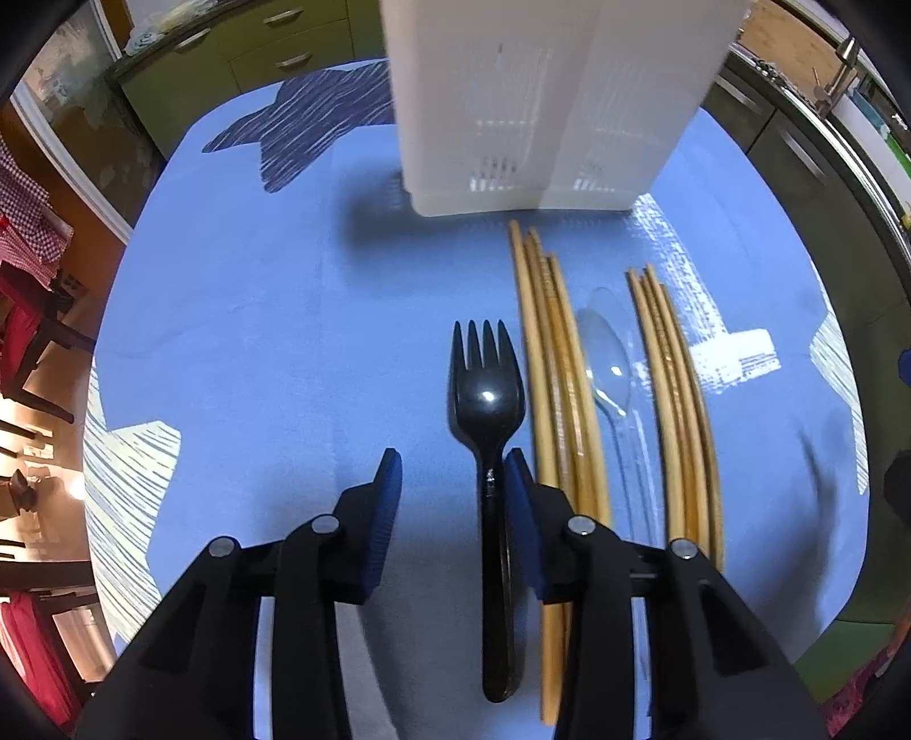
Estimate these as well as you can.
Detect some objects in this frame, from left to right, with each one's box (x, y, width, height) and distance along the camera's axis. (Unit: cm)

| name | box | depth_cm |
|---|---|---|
| black plastic fork | [450, 321, 75, 381] | 12.9 |
| wooden chopstick | [510, 221, 60, 505] | 12.9 |
| clear plastic spoon | [577, 288, 83, 257] | 14.3 |
| wooden chopstick | [626, 269, 60, 272] | 13.6 |
| wooden chopstick | [643, 265, 68, 291] | 12.2 |
| wooden chopstick | [662, 285, 63, 287] | 11.1 |

